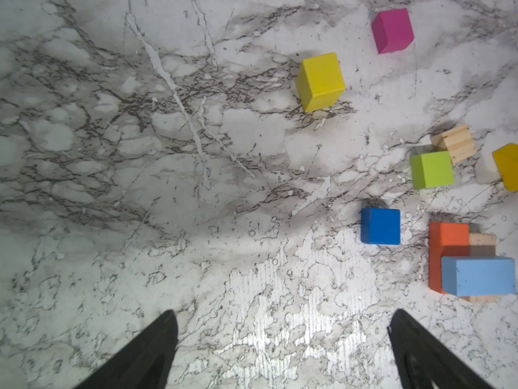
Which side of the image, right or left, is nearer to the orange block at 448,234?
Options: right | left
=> right
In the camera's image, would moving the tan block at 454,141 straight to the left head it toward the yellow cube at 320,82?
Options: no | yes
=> yes
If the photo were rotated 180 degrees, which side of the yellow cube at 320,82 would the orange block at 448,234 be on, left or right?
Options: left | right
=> left
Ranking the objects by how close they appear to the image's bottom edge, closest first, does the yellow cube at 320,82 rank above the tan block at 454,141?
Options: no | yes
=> no
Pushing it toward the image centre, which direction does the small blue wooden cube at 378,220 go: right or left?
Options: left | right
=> left
